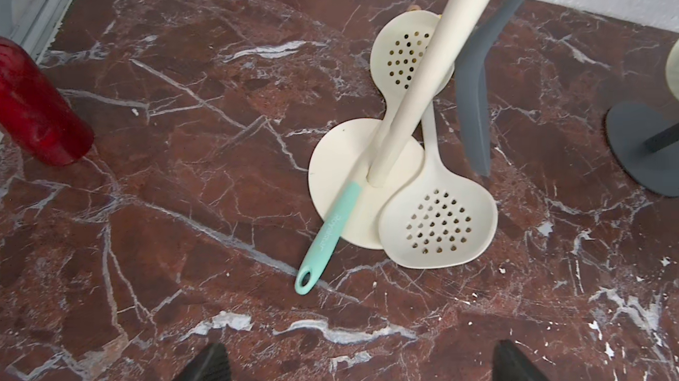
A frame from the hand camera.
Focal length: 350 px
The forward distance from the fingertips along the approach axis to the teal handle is nineteen centimetres.
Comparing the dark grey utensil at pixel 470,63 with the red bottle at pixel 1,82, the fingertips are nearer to the dark grey utensil.
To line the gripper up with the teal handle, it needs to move four centimetres to the left.
